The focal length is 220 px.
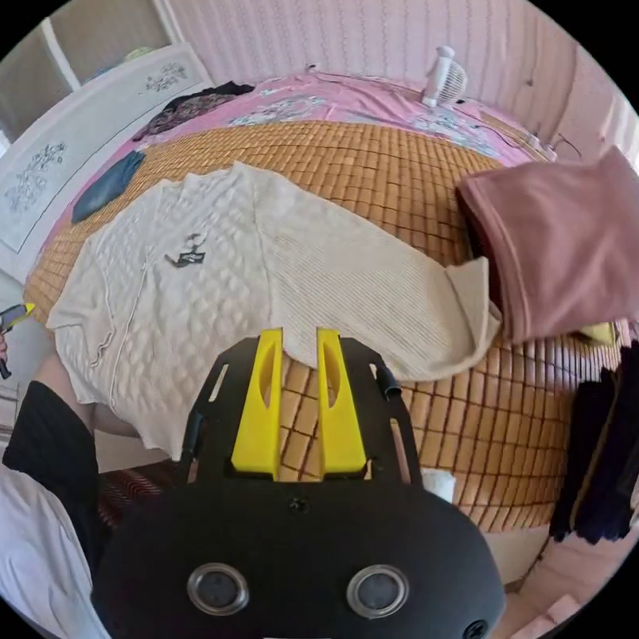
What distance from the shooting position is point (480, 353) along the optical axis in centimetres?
24.0

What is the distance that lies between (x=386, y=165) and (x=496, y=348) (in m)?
0.408

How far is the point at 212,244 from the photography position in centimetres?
32.5

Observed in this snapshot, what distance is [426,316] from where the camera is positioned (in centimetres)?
26.3

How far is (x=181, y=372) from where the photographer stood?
0.239 m

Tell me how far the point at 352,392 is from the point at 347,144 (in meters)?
0.585

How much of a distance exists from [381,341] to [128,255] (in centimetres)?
47.7

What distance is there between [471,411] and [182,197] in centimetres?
64.4

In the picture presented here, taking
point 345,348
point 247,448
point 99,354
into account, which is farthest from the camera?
point 99,354

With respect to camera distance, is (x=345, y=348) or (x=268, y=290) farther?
(x=268, y=290)

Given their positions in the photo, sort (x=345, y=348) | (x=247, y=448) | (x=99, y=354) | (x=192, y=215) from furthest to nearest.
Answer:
(x=192, y=215) → (x=99, y=354) → (x=345, y=348) → (x=247, y=448)

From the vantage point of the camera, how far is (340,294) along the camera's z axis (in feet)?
0.907

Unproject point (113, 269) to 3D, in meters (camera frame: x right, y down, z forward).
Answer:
(-0.408, -0.107, 0.322)

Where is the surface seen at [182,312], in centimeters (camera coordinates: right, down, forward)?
(-19.1, -1.2, 27.6)

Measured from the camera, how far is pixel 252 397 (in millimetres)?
75

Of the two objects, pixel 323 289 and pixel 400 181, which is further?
pixel 400 181

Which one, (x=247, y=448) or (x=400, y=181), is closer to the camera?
(x=247, y=448)

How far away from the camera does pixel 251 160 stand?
44.4 cm

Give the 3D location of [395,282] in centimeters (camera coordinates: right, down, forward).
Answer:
(9.9, -4.8, 28.1)

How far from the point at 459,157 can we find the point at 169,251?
0.706 m

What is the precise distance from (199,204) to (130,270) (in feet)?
0.625

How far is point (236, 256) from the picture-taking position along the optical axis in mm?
310

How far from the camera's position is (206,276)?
30.0 centimetres
